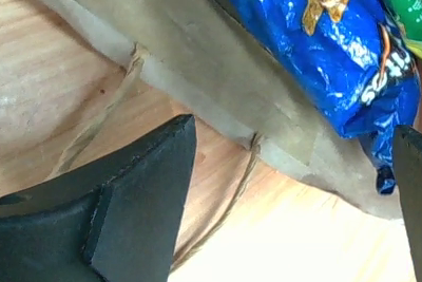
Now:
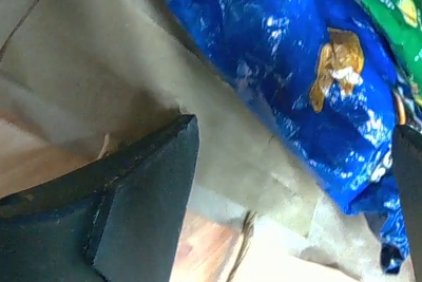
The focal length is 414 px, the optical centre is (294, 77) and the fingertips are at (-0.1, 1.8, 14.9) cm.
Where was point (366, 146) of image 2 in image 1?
[355, 68]
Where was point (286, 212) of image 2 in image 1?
[289, 140]
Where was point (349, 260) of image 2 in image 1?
[349, 189]
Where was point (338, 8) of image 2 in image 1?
out of view
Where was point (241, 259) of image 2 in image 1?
[249, 171]
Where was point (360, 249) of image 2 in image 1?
[359, 182]
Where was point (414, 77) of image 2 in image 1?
[399, 16]
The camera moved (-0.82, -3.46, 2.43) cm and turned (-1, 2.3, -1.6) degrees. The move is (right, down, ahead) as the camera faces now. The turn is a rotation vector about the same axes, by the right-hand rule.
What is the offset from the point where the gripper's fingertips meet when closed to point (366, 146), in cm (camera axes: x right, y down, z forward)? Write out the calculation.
In image 1: (355, 68)
Lens distortion: small
With the camera's turn undone = (355, 68) rotated by (1, -2.3, 1.6) degrees = (338, 62)
Parallax in y = 62 - 146 = -84 px
Pixels from centre = 62 - 77 = -15 px
Depth = (focal length · move down - pixels from centre · move ahead) / parallax = (414 · (-3.46) - (-15) · 2.43) / (-84) = (-1432.44 - (-36.45)) / (-84) = -1395.99 / (-84) = 16.6 cm
Right of the camera = (x - centre x) · depth / focal length = (366 - 294) · 16.6 / 414 = 2.9 cm
Down from the camera = (y - centre y) · depth / focal length = (146 - 77) · 16.6 / 414 = 2.8 cm
From the fingertips = (right, down, depth) - fingertips = (2.9, 2.8, 16.6) - (-0.1, 1.8, 14.9) = (3.0, 1.0, 1.7) cm
Would closing now pinch that exact spot? maybe
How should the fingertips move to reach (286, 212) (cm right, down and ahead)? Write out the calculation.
In image 1: (289, 140)
Lens distortion: small
With the camera's turn undone = (289, 140) rotated by (1, -2.3, 1.6) degrees = (271, 132)
Parallax in y = 132 - 212 = -80 px
Pixels from centre = 132 - 77 = 55 px
Depth = (focal length · move down - pixels from centre · move ahead) / parallax = (414 · (-3.46) - 55 · 2.43) / (-80) = (-1432.44 - 133.65) / (-80) = -1566.09 / (-80) = 19.6 cm
Right of the camera = (x - centre x) · depth / focal length = (286 - 294) · 19.6 / 414 = -0.4 cm
Down from the camera = (y - centre y) · depth / focal length = (212 - 77) · 19.6 / 414 = 6.4 cm
From the fingertips = (right, down, depth) - fingertips = (-0.4, 6.4, 19.6) - (-0.1, 1.8, 14.9) = (-0.3, 4.6, 4.7) cm
Would closing now pinch that exact spot? no
